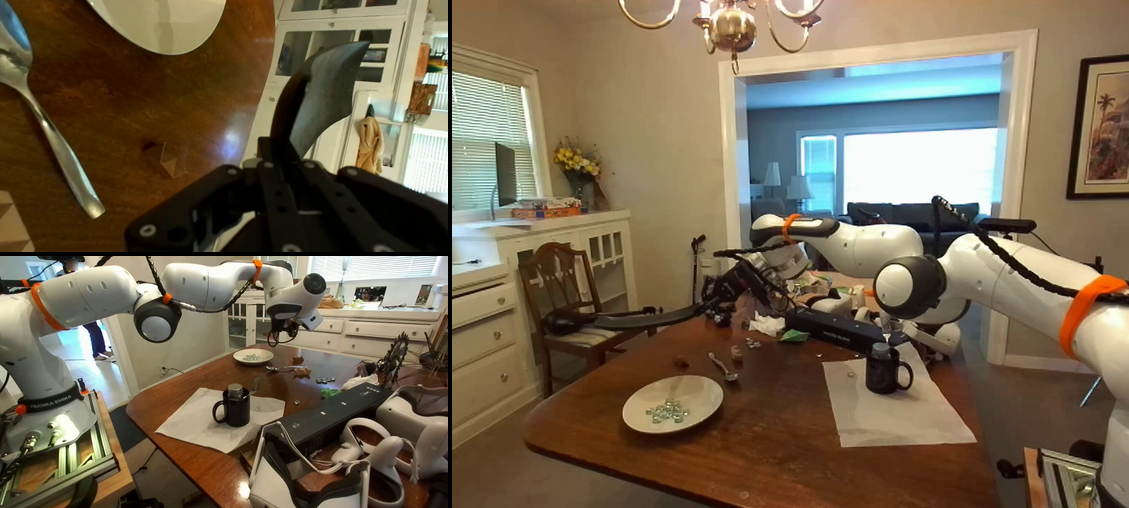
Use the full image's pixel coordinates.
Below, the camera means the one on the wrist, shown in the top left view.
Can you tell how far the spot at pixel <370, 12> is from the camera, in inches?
Roughly 69.7 inches.
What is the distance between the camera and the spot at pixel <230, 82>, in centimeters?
43.1 centimeters, roughly.
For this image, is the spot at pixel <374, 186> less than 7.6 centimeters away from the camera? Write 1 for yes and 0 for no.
0
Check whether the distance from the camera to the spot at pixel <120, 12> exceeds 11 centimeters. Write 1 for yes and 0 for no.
1
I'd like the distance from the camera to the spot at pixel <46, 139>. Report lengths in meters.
The spot at pixel <46, 139> sits about 0.218 meters away.
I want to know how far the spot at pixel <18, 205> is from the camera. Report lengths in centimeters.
20.9 centimeters.
